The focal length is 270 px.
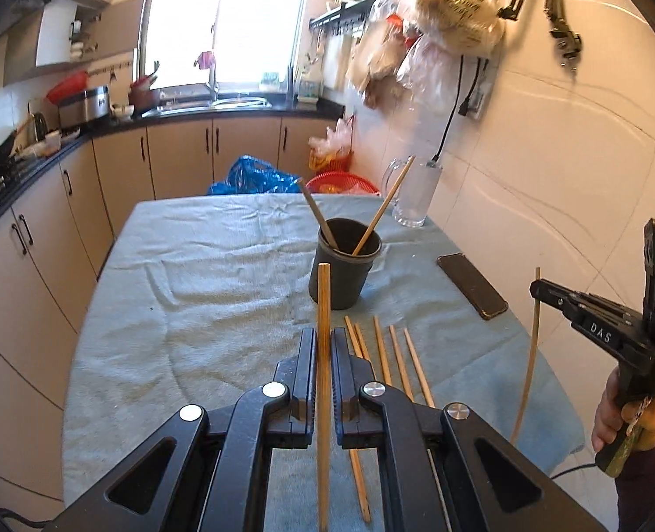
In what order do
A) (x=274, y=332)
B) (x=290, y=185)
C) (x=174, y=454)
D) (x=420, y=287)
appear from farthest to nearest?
1. (x=290, y=185)
2. (x=420, y=287)
3. (x=274, y=332)
4. (x=174, y=454)

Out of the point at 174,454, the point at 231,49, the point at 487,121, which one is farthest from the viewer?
the point at 231,49

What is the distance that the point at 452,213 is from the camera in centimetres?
72.6

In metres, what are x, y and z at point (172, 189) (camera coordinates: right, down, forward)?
(-0.869, -0.432, 1.296)

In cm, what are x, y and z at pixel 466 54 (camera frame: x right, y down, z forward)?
(36.3, -54.7, 46.6)

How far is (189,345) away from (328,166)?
1.16m

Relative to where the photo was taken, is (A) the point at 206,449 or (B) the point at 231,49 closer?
(A) the point at 206,449

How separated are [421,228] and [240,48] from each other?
1.81 m

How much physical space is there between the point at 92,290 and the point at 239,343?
134.9cm

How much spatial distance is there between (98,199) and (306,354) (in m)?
1.69

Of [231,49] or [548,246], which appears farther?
[231,49]

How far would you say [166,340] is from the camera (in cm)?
27.7

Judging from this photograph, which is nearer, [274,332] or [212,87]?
[274,332]

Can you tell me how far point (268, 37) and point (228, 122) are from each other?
34.90 inches

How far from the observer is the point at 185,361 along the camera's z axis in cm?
26.4

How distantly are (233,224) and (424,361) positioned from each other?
1.316 feet

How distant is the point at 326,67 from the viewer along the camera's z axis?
140.1cm

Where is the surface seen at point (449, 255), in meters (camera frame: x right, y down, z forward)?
(0.250, -0.022, 0.515)

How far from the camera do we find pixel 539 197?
44.7cm

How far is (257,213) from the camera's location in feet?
1.73

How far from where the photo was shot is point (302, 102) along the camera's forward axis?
1.58 meters

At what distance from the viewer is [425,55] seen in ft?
1.82

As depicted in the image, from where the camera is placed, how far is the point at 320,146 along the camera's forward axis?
4.004 ft
